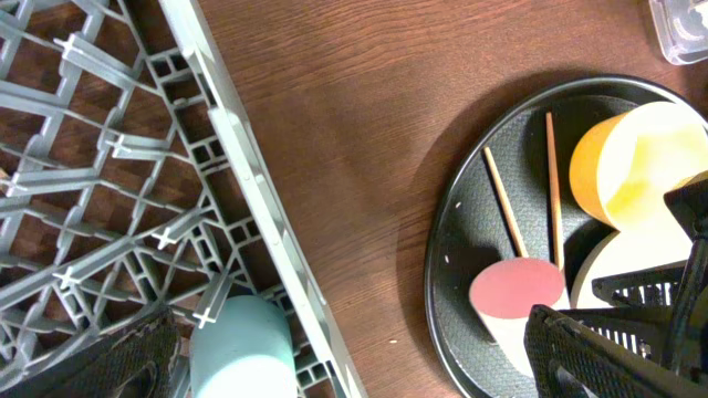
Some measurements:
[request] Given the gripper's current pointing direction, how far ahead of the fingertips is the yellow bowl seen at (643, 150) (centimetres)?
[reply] about 26.8 cm
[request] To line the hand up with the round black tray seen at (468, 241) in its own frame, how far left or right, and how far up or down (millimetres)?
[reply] 106 mm right and 111 mm down
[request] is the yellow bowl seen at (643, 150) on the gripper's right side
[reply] yep
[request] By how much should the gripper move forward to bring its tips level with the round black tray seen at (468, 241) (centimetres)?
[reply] about 21.4 cm
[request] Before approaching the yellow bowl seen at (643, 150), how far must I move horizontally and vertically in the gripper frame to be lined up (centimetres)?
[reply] 28.5 cm right and 3.9 cm down
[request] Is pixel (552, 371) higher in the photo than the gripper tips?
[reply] nope
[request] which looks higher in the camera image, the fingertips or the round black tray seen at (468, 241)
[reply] the round black tray seen at (468, 241)
